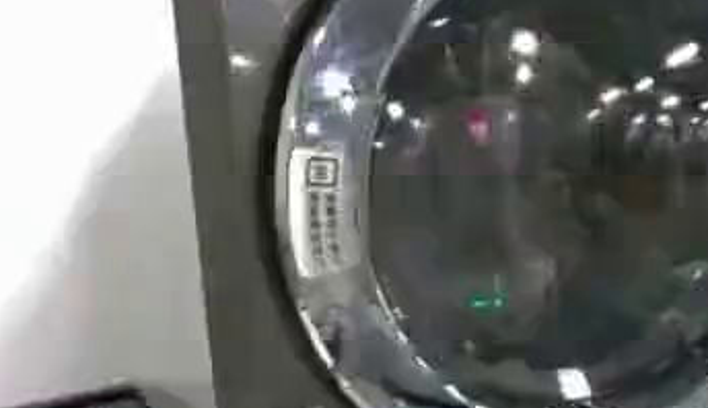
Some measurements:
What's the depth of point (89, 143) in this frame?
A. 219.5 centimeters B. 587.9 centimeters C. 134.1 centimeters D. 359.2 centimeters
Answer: C
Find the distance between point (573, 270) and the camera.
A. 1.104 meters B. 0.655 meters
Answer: B
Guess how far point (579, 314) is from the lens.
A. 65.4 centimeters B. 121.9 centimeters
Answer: A
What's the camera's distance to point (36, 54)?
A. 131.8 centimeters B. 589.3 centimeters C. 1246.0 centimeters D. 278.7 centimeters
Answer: A
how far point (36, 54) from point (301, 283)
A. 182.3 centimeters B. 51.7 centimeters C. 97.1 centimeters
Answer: C
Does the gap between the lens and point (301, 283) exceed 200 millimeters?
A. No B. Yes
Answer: B
